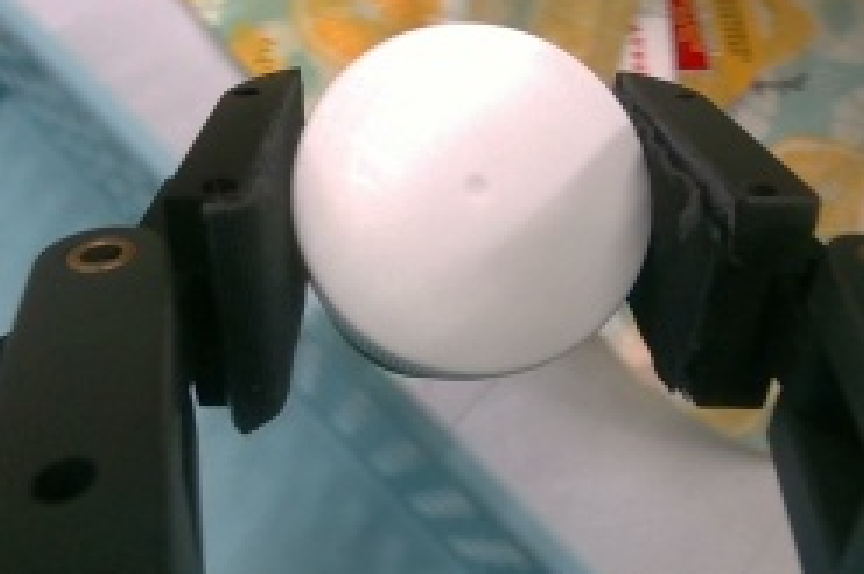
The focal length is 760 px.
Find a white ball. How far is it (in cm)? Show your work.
Position in the image: (473, 201)
Edges: (295, 201), (648, 201)
Span in pixels = 648 - 295 = 353 px
Actual span: about 4.4 cm
Distance = focal length * actual span / span in pixels = 760 * 4.4 / 353 = 9.5 cm
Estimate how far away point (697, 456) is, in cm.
23.6
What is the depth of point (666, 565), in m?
0.22
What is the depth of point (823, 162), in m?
0.27
